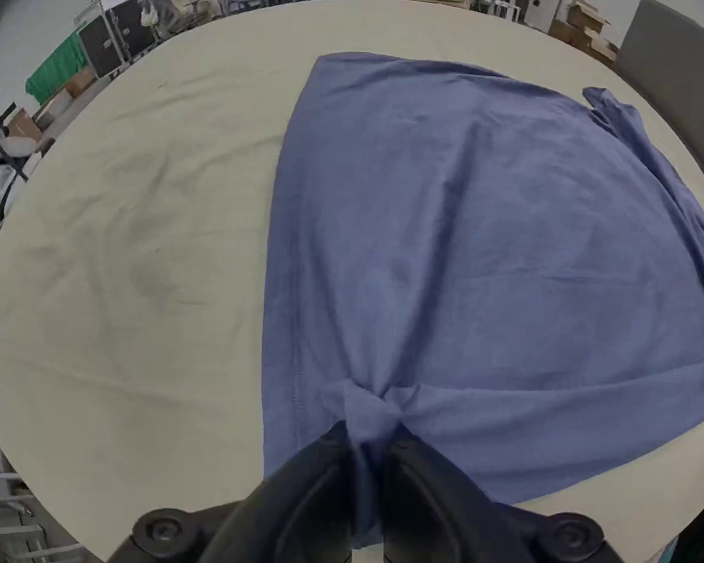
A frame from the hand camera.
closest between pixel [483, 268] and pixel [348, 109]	pixel [483, 268]
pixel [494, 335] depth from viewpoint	16.3 cm
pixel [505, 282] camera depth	17.7 cm
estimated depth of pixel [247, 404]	16.0 cm
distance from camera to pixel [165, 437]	15.6 cm
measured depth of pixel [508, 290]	17.5 cm
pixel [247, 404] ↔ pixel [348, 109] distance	27.8 cm
